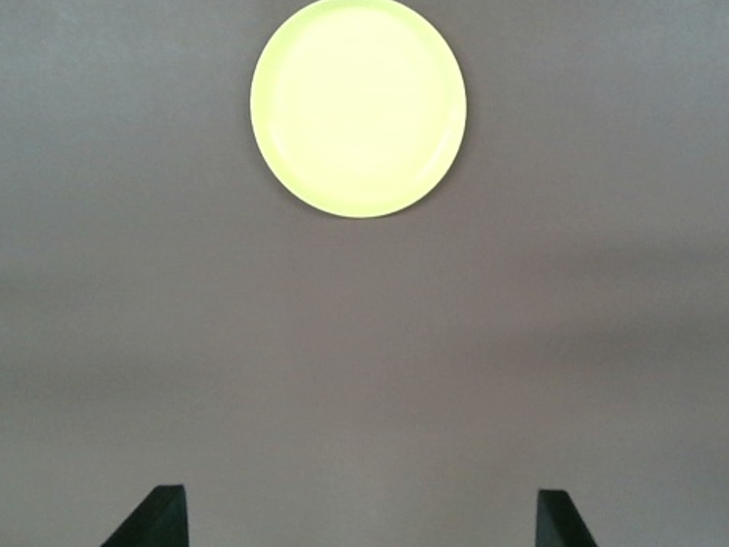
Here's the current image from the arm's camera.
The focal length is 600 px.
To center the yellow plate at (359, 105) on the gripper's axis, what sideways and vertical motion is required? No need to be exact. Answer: Lining the jaws up with the yellow plate requires a translation of 3 centimeters to the left and 18 centimeters up.
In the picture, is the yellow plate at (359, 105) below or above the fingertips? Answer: In the picture, the yellow plate at (359, 105) is above the fingertips.
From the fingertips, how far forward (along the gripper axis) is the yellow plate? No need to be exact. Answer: In the pointing direction, the distance still to close between the jaws and the yellow plate is 38 centimeters.
